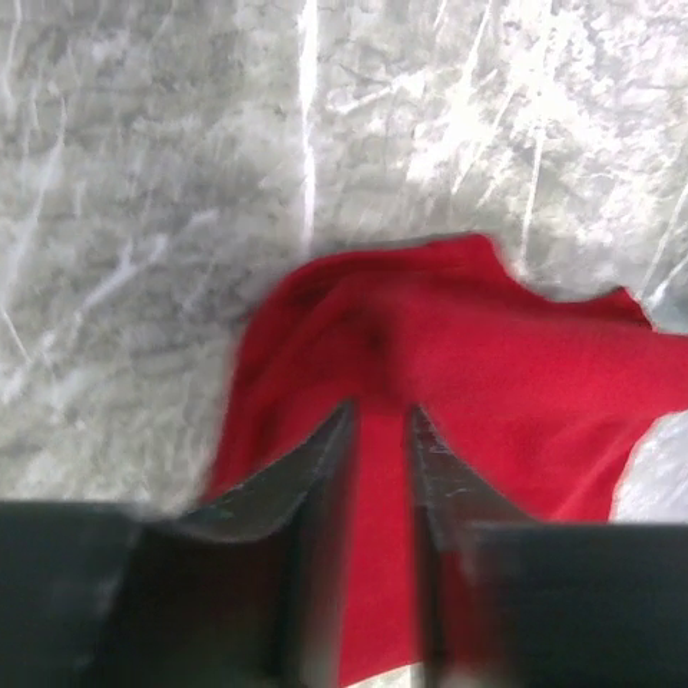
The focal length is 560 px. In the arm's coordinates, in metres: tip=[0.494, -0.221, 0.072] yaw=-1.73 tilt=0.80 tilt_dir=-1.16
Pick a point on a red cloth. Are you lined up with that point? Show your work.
Red cloth: at (541, 390)
Where the gripper would land if lowered vertically: (284, 345)
Gap right in the image ~ 0.092 m
Gap up in the image ~ -0.035 m
Image right, in the arm's axes = (cos(yaw), sin(yaw)) = (cos(-1.73), sin(-1.73)) = (-0.159, -0.987)
Image up, in the arm's axes = (-sin(yaw), cos(yaw)) = (0.987, -0.159)
Move = gap right * image right + gap up * image up = 0.092 * (-0.159, -0.987) + (-0.035) * (0.987, -0.159) = (-0.049, -0.085) m
Target = tip + move = (0.494, -0.221) + (-0.049, -0.085) = (0.445, -0.306) m
Distance to move = sqrt((-0.049)**2 + (-0.085)**2) = 0.098 m
Lined up (within 0.02 m)? 0.098 >= 0.02, so no
